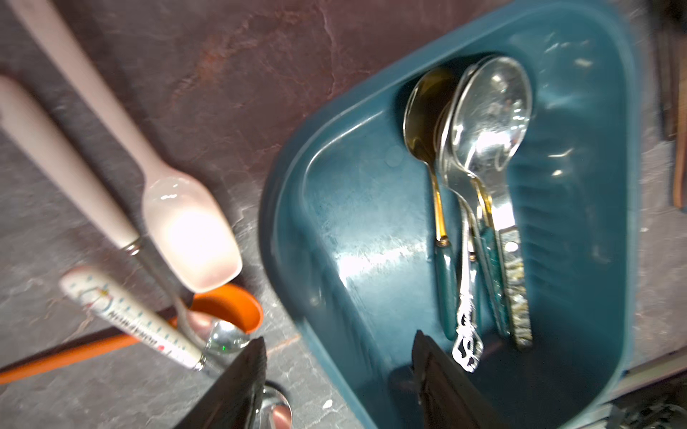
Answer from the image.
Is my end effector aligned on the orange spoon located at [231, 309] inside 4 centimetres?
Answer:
No.
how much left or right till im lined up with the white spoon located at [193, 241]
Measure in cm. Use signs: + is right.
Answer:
-7.9
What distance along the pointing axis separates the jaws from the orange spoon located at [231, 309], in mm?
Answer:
45
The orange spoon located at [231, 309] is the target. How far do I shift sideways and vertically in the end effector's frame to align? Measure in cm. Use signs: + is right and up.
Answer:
[-6.7, -2.8]
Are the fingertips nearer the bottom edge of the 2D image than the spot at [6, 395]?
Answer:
No.
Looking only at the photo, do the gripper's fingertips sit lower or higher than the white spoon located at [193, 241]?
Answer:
Lower.
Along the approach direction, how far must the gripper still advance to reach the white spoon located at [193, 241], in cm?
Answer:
4.7
